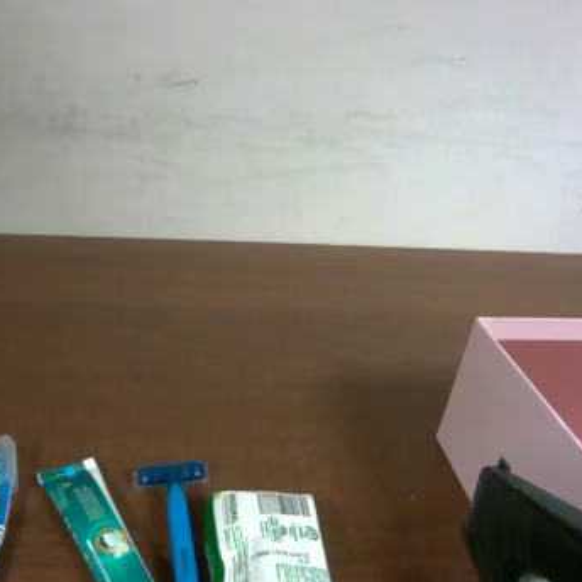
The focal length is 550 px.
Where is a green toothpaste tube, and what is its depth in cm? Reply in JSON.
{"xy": [75, 484], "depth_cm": 30.2}
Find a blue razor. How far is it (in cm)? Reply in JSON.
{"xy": [171, 474], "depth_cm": 31.4}
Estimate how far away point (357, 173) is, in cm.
58.1
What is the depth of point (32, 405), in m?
0.374
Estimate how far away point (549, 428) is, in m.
0.243
